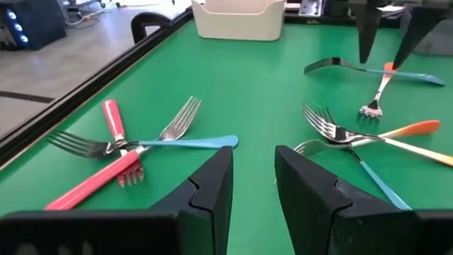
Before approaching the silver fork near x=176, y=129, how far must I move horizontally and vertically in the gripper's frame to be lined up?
Left 7.6 cm; down 7.2 cm.
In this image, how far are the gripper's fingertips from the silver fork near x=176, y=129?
21.9 cm.
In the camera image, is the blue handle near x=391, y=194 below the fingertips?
Yes.
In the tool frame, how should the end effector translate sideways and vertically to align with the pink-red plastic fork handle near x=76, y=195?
Left 15.3 cm; down 9.9 cm.
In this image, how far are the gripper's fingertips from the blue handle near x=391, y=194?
19.2 cm.
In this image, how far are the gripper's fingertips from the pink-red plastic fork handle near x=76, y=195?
20.9 cm.
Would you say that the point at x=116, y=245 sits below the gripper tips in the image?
Yes.
